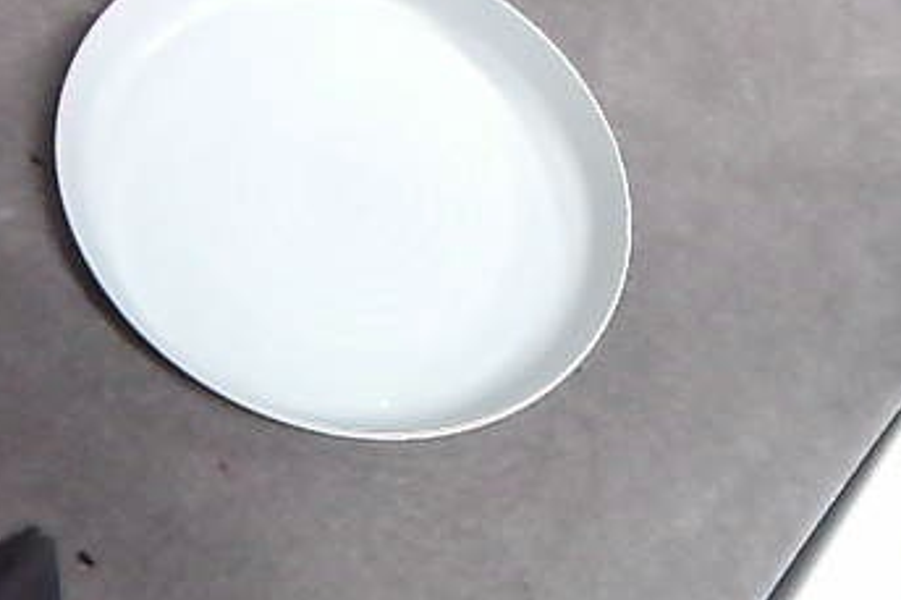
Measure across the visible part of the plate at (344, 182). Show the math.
True size ≈ 18.8 cm
Edge pixels: (77, 52), (609, 318)
Size in the image = √((609 - 77)² + (318 - 52)²) = 595 px
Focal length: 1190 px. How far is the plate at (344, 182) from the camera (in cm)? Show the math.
Depth = focal length × true size / size in the image = 1190 × 18.8 / 595 = 37.6 cm
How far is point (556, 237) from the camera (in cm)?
41.3
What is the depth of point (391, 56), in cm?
42.4
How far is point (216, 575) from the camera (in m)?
0.326
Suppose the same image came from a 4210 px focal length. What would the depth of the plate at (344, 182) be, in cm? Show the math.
Depth = focal length × true size / size in the image = 4210 × 18.8 / 595 = 133.0 cm
